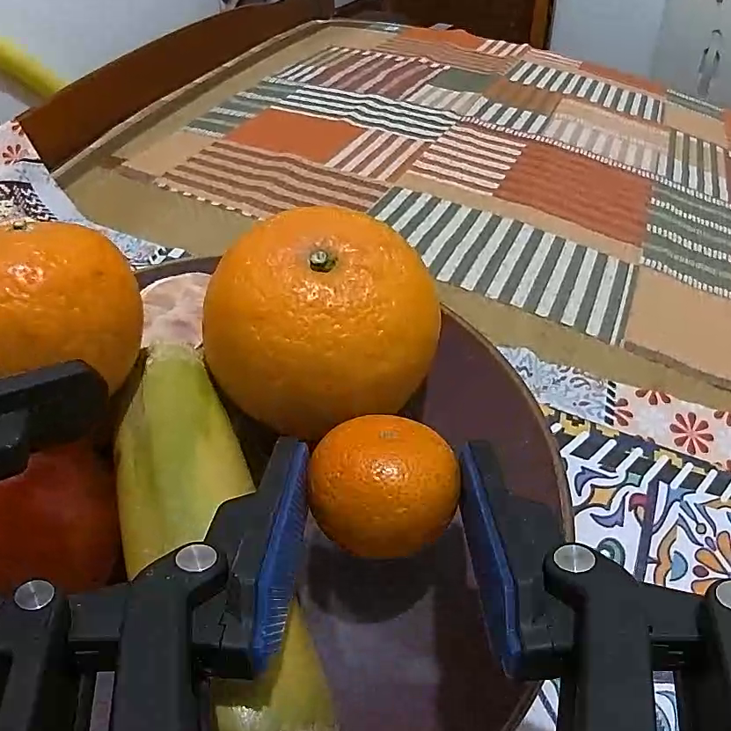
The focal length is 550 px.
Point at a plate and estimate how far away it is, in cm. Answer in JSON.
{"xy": [448, 675], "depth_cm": 10.4}
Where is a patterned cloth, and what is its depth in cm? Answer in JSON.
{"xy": [703, 534], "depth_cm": 14.2}
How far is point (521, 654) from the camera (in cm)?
6.4
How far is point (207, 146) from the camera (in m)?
0.702
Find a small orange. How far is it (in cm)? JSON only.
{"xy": [383, 486], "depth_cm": 10.5}
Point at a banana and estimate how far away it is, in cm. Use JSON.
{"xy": [193, 490], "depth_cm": 10.8}
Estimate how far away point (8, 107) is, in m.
1.048
